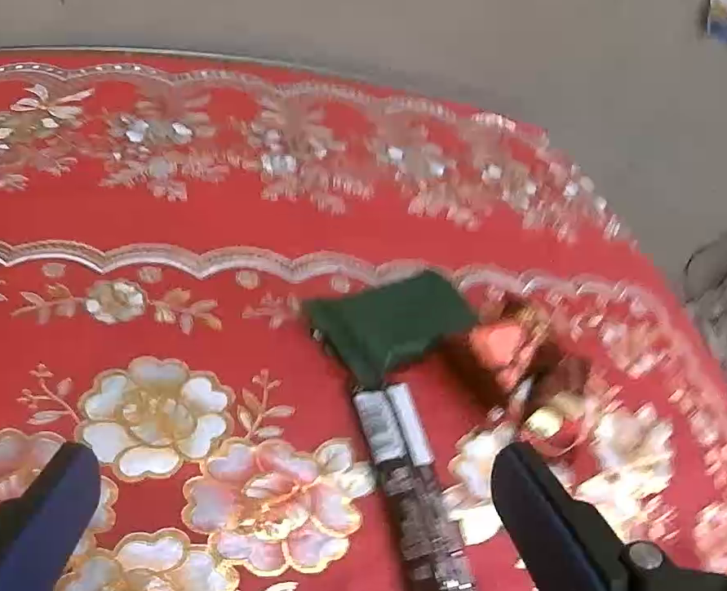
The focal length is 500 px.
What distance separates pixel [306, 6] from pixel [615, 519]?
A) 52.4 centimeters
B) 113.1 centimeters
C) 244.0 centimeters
A) 52.4 centimeters
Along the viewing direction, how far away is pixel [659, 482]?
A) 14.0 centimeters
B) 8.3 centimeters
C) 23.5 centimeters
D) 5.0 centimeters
C) 23.5 centimeters
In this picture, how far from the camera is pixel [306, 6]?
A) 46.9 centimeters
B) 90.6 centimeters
A) 46.9 centimeters
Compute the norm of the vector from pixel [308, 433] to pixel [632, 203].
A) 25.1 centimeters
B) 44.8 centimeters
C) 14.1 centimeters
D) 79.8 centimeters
D) 79.8 centimeters
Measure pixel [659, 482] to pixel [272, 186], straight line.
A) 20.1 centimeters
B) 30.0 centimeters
B) 30.0 centimeters
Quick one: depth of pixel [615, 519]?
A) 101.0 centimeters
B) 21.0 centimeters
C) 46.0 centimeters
B) 21.0 centimeters
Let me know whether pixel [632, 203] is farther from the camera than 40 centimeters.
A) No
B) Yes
B) Yes
